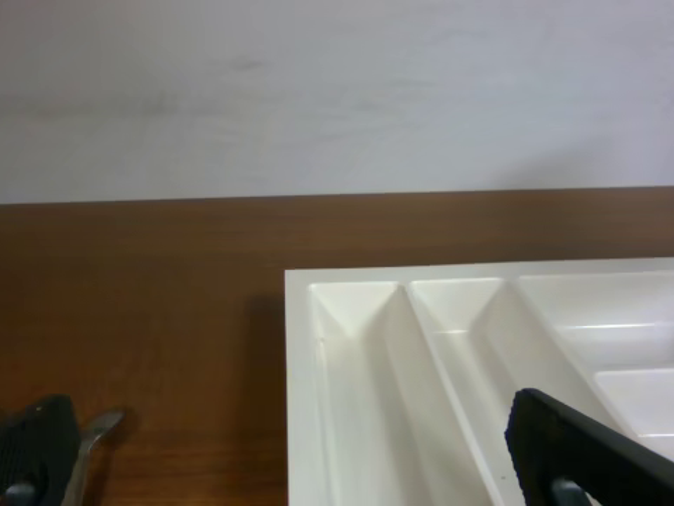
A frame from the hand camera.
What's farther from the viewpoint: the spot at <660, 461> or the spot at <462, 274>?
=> The spot at <462, 274> is the farther one.
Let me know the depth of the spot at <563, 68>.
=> 57.1 centimeters from the camera.
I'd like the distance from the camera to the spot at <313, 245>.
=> I'd estimate 49.8 centimeters.
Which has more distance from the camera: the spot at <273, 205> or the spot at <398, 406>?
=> The farther one is the spot at <273, 205>.
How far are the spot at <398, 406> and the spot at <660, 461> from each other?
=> I'd say 25.8 centimeters.
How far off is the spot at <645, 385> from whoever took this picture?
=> Roughly 29.8 centimeters.
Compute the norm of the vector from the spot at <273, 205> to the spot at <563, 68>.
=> It's about 39.0 centimeters.
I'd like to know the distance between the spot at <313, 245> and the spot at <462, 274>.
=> approx 18.5 centimeters
